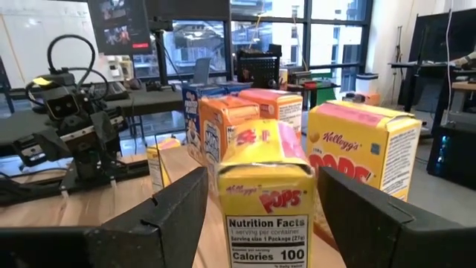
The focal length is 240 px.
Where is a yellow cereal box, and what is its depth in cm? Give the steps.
Pixel: (266, 181)
Edges: (219, 193), (314, 193)
Apparent size = 314 - 219 = 95 px
Real size ≈ 3.8 cm
Depth = focal length · real size / apparent size = 240 · 3.8 / 95 = 9.6 cm
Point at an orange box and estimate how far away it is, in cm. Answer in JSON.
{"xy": [280, 103], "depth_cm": 25.9}
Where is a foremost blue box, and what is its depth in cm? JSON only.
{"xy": [195, 91], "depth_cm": 35.8}
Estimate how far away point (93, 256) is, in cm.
3.7
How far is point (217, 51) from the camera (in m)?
3.67
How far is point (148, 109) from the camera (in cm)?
103.8
